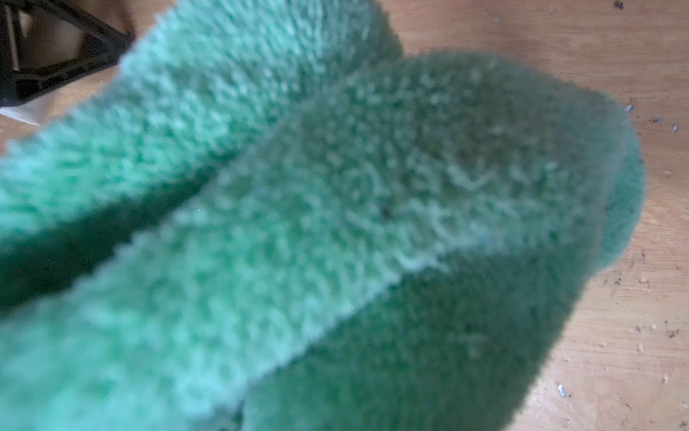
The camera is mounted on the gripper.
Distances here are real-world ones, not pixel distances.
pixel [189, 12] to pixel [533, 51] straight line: 176mm
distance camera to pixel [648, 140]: 156mm
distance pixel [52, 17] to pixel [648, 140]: 339mm
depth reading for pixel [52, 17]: 204mm
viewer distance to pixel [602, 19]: 155mm
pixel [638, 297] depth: 165mm
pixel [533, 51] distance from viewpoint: 166mm
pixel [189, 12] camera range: 50mm
